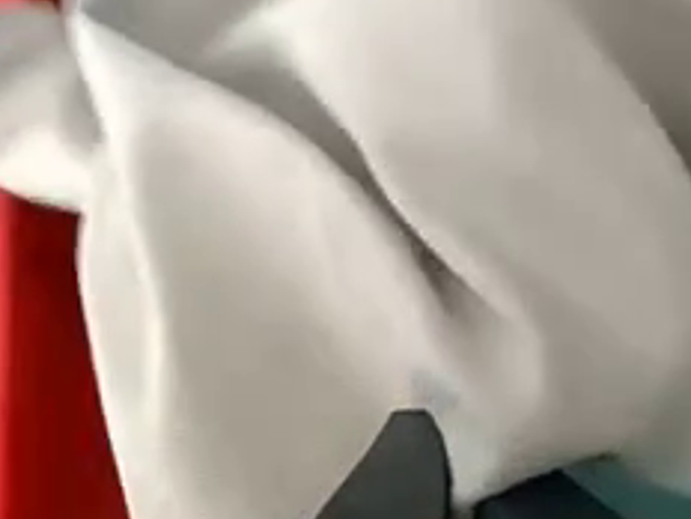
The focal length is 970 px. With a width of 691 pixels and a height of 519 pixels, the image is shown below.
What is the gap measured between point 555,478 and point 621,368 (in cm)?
1.3

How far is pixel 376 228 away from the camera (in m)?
0.105

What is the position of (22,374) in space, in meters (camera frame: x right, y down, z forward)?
(-0.089, 0.032, 0.261)

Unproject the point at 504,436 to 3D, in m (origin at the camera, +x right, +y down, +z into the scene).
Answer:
(0.014, 0.016, 0.088)

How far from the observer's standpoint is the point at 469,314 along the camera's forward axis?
0.099 m

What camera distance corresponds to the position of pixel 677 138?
101mm

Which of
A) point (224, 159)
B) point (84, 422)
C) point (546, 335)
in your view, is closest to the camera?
point (546, 335)

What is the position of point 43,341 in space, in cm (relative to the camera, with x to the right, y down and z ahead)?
(-8.5, 2.3, 26.8)

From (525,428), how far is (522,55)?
0.126 feet

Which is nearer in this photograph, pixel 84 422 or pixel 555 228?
pixel 555 228

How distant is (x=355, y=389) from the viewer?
0.366 feet

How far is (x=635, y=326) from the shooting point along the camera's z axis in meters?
0.093

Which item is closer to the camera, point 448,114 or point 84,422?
point 448,114

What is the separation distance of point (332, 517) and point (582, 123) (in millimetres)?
47

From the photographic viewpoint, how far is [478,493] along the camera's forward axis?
0.086 meters

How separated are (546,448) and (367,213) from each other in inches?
1.29

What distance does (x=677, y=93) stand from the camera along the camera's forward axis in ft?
0.331

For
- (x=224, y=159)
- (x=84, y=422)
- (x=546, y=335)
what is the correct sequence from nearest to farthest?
(x=546, y=335) → (x=224, y=159) → (x=84, y=422)

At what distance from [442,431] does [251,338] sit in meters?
0.028

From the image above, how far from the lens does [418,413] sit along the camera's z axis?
0.106m

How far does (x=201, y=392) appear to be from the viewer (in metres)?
0.119

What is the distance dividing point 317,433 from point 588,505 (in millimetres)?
42
